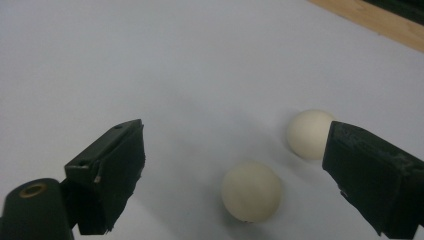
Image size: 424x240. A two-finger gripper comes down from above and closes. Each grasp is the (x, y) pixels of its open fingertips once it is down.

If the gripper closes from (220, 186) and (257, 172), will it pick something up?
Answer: No

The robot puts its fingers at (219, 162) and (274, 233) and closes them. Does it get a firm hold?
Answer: Yes

